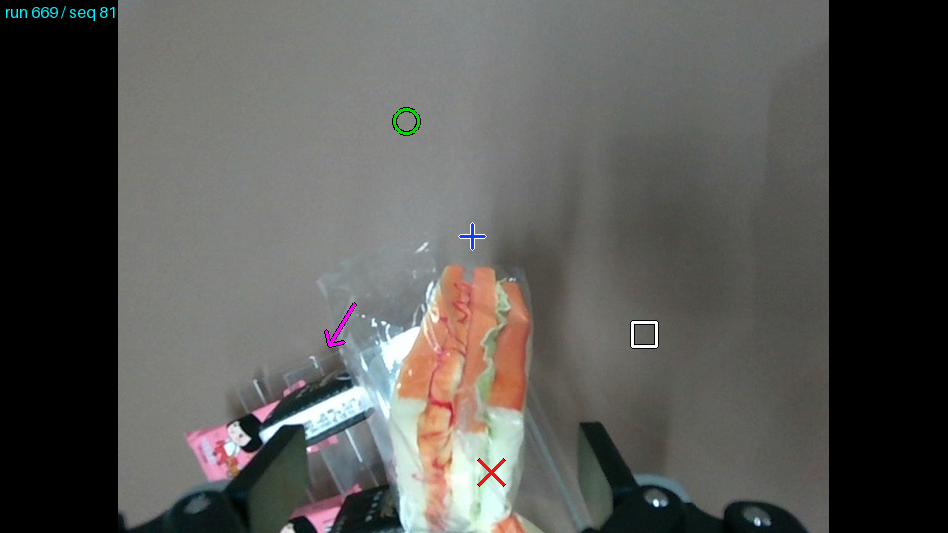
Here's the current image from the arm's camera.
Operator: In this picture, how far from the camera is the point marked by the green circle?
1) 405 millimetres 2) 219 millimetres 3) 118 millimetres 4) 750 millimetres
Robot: 1
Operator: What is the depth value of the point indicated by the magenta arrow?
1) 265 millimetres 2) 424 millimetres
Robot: 2
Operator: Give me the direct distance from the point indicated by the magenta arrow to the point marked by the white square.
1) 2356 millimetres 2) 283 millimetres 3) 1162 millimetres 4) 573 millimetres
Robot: 2
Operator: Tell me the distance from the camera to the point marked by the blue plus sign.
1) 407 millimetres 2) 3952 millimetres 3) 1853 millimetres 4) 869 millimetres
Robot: 1
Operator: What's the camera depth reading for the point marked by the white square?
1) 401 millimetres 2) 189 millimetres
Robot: 1
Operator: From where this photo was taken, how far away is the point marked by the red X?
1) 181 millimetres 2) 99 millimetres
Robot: 1
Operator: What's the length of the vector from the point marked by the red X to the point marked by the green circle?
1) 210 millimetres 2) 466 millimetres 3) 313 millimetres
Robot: 3
